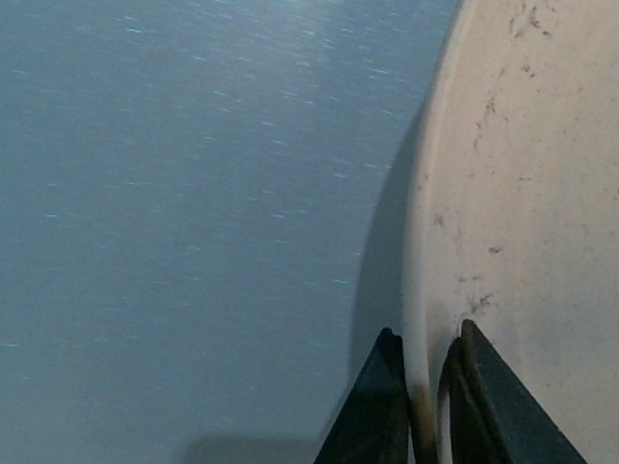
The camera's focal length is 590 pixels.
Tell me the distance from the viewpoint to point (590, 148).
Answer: 108 mm
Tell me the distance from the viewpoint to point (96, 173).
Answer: 121 mm
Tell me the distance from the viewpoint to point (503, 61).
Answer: 104 mm
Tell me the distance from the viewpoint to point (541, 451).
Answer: 70 mm
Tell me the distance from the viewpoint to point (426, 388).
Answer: 85 mm
